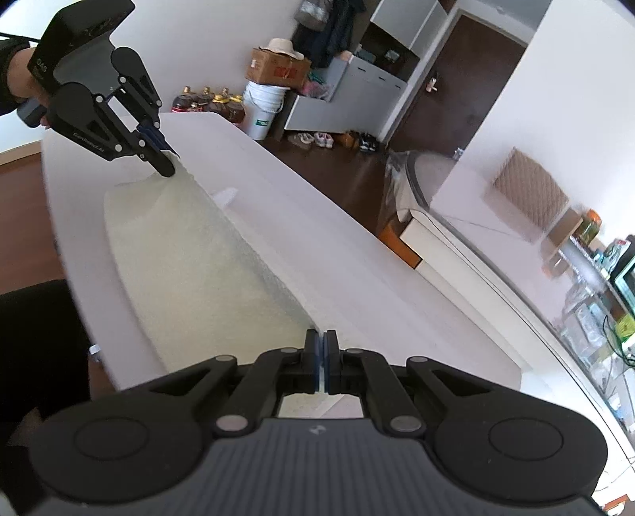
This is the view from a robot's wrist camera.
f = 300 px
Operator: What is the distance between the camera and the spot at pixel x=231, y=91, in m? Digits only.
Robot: 1.85
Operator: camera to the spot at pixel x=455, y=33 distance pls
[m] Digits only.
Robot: 2.32
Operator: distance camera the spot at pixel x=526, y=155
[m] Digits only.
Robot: 1.21
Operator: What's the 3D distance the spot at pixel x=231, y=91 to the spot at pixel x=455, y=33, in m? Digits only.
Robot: 2.68
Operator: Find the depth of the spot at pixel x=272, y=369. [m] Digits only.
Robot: 0.08
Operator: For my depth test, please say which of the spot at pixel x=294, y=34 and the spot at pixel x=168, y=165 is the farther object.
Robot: spot at pixel x=294, y=34
